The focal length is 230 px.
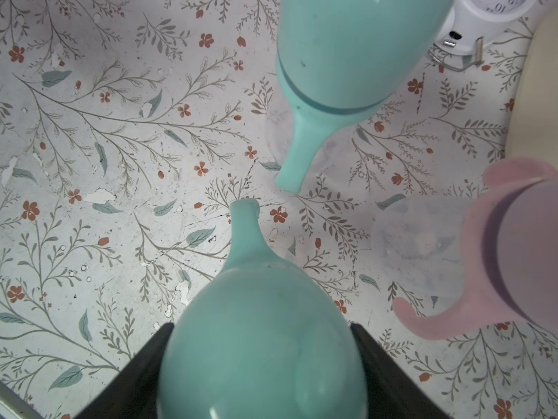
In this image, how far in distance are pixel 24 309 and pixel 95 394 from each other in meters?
0.106

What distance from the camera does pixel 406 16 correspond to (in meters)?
0.081

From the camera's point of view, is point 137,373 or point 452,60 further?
point 452,60

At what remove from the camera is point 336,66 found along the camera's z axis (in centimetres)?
9.5

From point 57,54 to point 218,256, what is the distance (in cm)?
27.5

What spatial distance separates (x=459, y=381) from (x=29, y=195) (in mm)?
470

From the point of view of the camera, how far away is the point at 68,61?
0.238 meters

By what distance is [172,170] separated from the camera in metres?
0.239

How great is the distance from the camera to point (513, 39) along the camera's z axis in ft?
0.936

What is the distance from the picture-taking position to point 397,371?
0.075m

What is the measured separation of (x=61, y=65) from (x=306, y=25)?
303 millimetres

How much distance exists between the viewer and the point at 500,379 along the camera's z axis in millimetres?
252

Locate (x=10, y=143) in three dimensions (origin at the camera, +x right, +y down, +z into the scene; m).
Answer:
(-0.286, -0.065, 0.225)

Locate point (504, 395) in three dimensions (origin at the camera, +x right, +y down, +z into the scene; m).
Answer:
(0.220, 0.170, 0.251)

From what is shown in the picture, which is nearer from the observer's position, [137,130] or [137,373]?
[137,373]

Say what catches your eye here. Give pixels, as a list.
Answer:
- mint bottle (263,362)

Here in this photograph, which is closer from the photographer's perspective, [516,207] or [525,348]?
[516,207]

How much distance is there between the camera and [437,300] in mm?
252
